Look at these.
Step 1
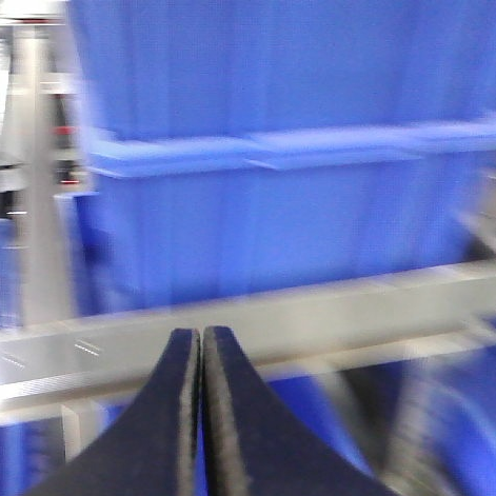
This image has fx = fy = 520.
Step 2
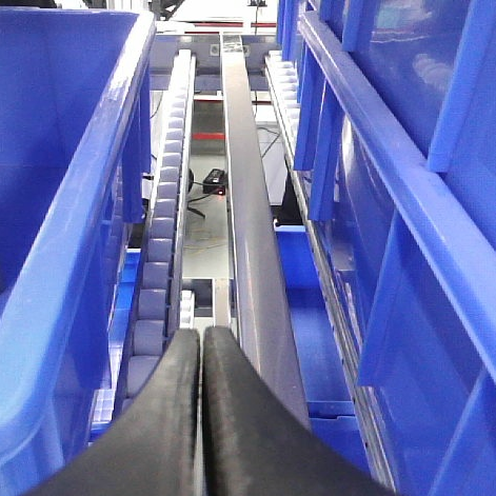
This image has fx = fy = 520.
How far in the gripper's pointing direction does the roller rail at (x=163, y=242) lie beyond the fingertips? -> 36.3 cm
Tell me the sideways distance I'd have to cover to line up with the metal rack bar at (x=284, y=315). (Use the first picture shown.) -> 8.7 cm to the right
